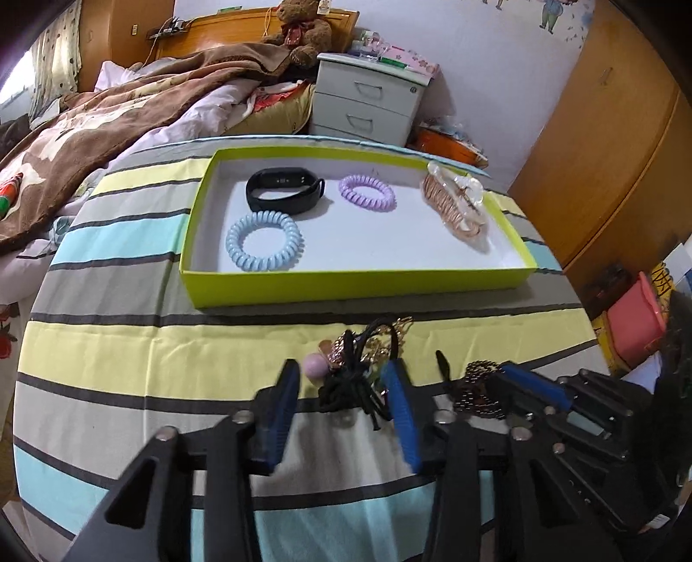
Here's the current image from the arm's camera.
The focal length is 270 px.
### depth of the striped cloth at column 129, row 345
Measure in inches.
That's 4.7 in.

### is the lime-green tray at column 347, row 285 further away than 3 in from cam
Yes

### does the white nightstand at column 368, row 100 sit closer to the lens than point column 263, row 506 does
No

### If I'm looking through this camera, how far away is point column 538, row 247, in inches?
Roughly 10.8 in.

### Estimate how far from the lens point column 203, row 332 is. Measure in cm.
13.7 cm, roughly.

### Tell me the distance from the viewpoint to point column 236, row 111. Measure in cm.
Roughly 57.3 cm.

